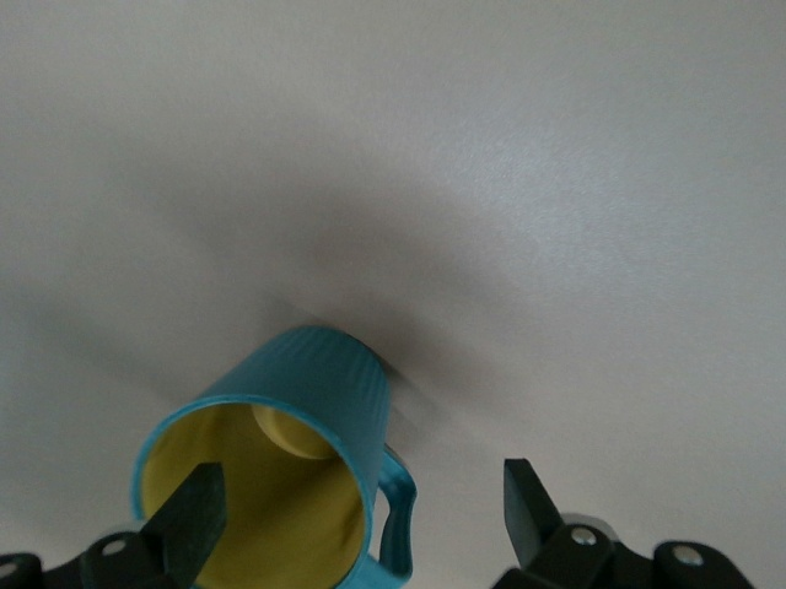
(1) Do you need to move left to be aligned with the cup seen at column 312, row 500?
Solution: Yep
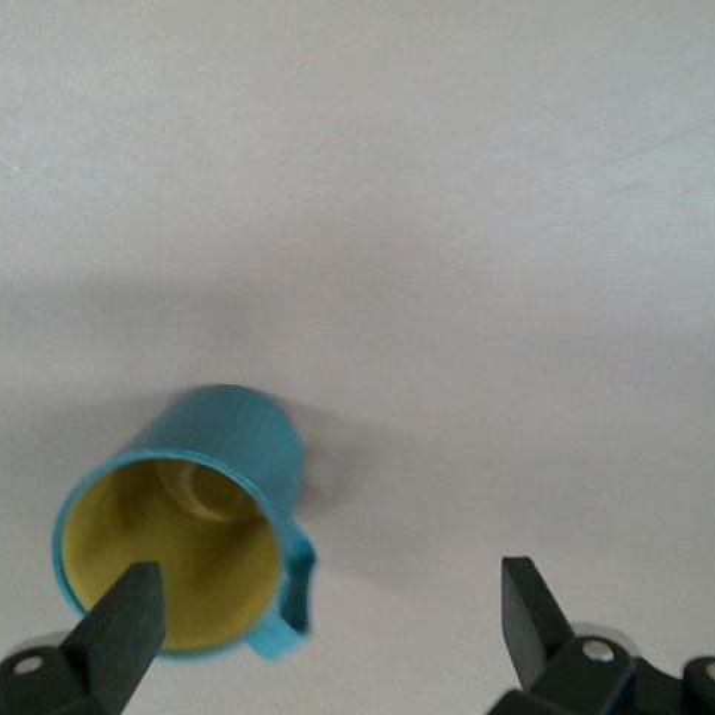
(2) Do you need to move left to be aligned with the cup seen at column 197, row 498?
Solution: Yep
